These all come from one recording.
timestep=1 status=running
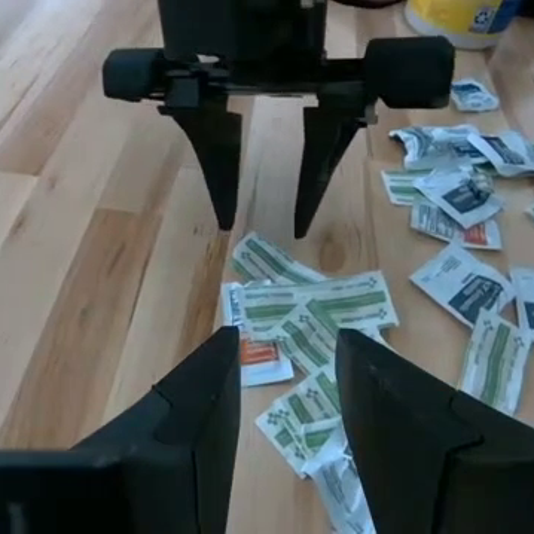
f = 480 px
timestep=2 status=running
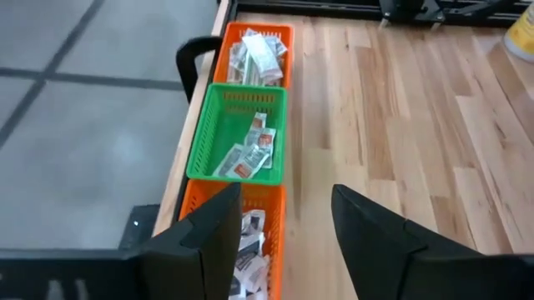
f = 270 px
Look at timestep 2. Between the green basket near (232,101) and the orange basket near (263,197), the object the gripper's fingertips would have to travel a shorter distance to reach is the orange basket.
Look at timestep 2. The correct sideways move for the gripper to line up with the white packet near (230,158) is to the left.
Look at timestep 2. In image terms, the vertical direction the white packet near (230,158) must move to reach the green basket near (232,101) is up.
